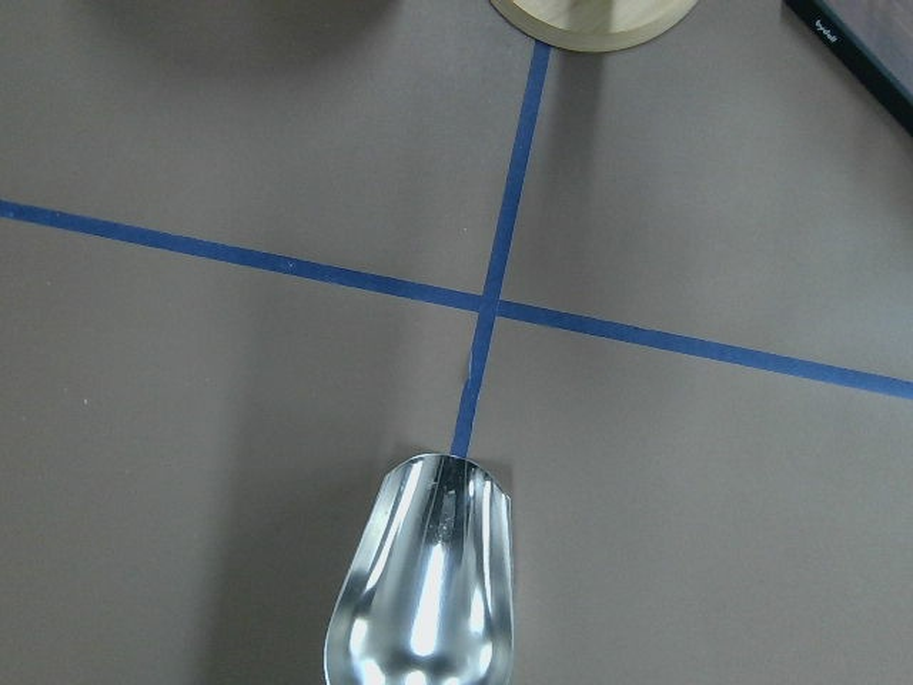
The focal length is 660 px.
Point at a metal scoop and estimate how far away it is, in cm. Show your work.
Location: (422, 614)
Opposite edges: (350, 569), (511, 569)
Apparent size = 511 − 350 = 161 px
Actual size ≈ 8.8 cm
Depth = focal length × actual size ÷ apparent size = 660 × 8.8 ÷ 161 = 36.1 cm
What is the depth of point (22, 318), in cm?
38.7
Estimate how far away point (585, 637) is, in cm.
37.9
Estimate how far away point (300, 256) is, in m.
0.387
